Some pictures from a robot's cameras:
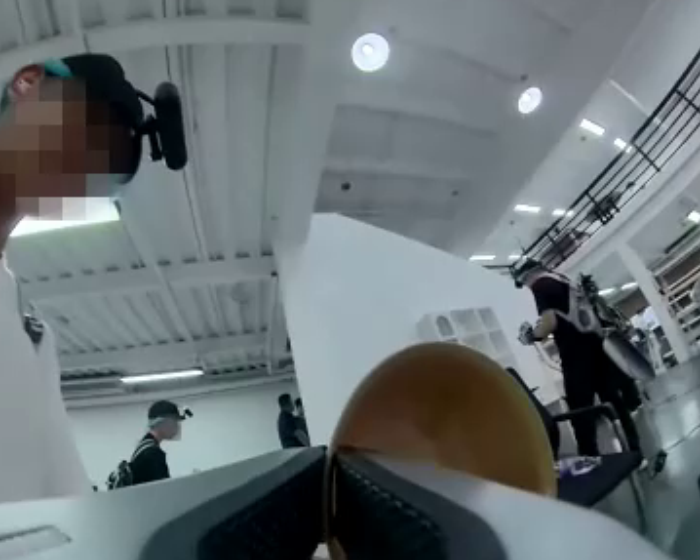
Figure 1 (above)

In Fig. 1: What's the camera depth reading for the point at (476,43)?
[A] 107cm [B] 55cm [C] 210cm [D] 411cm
D
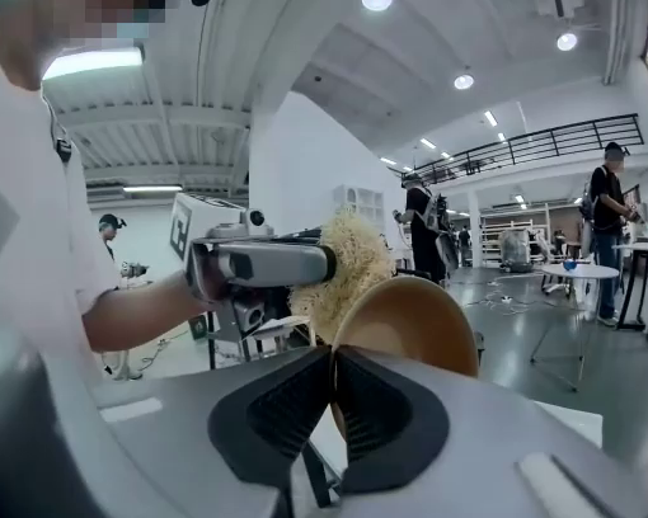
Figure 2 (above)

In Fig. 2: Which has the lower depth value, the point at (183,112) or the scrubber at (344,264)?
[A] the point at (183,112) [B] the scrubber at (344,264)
B
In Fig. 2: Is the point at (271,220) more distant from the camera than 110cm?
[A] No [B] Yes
B
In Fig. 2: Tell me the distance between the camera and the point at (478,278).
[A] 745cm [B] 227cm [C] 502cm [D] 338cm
D
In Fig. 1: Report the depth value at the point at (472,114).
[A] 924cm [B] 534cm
B
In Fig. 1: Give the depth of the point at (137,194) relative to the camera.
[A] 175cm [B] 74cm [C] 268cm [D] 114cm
A
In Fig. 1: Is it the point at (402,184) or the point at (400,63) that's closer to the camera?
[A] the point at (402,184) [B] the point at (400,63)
B
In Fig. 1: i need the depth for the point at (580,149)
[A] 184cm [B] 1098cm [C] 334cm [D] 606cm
D
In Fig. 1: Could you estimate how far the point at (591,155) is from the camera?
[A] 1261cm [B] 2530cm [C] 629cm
C
